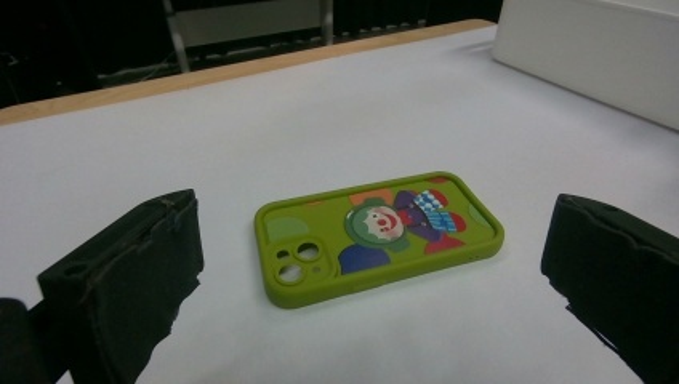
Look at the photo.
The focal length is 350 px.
**Which is nearer to us in this shot, the phone case or the white box?**
The phone case

**The phone case — how long is it? No need to be exact.**
15 cm

